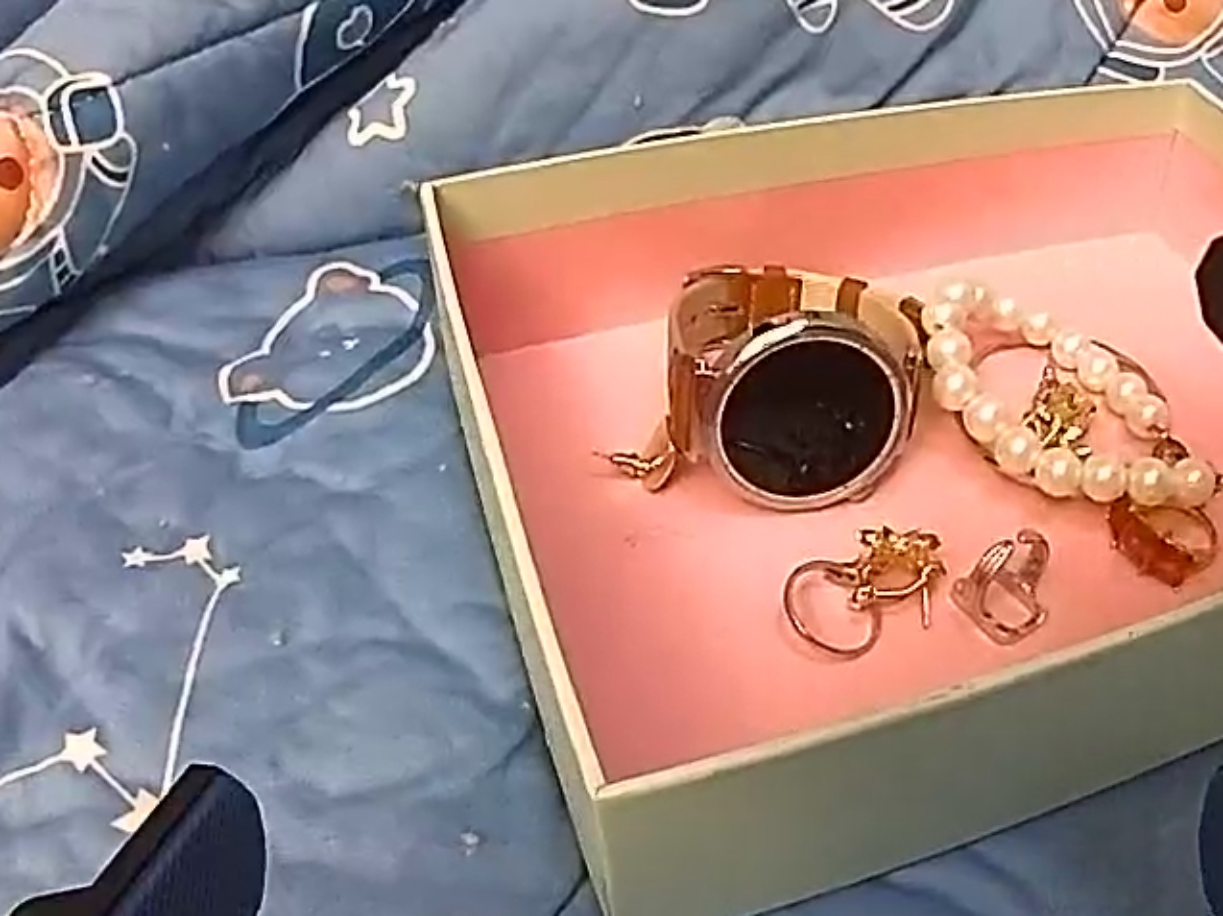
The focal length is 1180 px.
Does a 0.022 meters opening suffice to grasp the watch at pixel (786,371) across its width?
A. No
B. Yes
A. No
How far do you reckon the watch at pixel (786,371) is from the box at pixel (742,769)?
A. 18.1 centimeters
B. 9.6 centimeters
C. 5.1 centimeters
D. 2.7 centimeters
B. 9.6 centimeters
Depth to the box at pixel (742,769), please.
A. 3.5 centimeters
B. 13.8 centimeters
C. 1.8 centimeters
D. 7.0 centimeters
B. 13.8 centimeters
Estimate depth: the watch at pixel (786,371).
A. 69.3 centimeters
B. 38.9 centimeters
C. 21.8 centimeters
C. 21.8 centimeters
